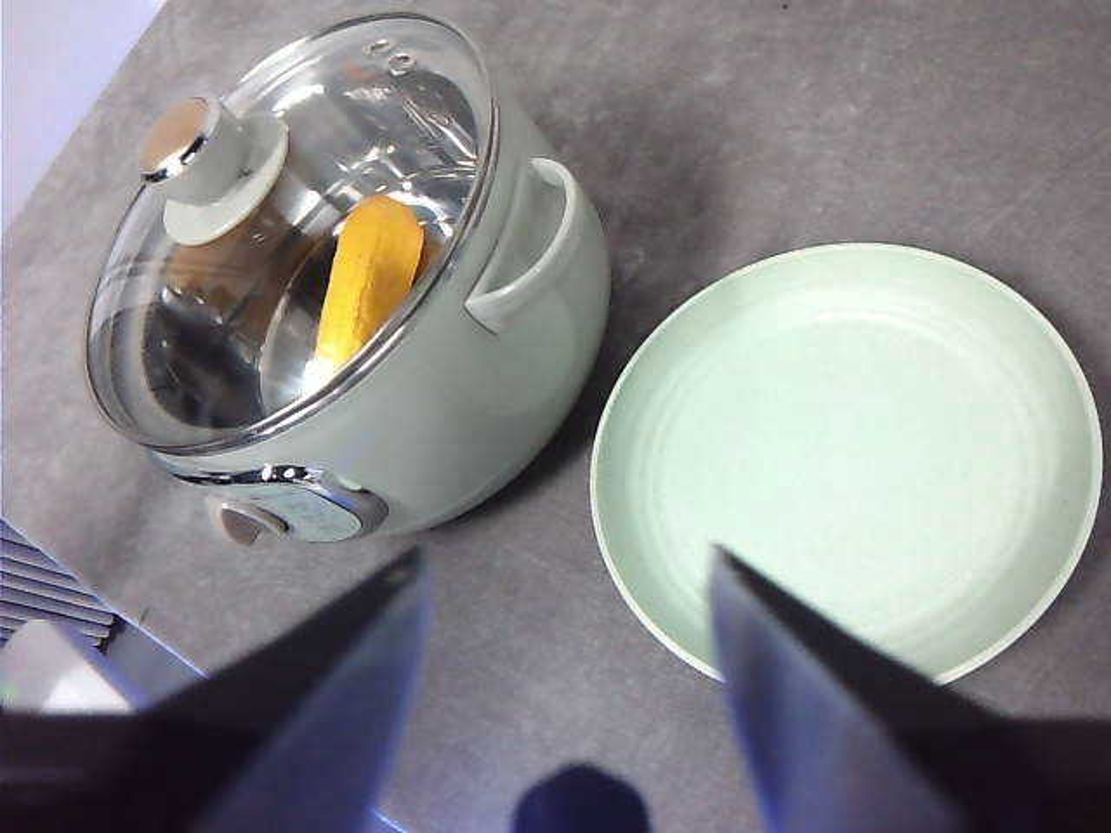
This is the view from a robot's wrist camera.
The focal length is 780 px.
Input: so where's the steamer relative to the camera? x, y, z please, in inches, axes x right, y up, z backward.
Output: [-2.1, 1.1, -12.4]
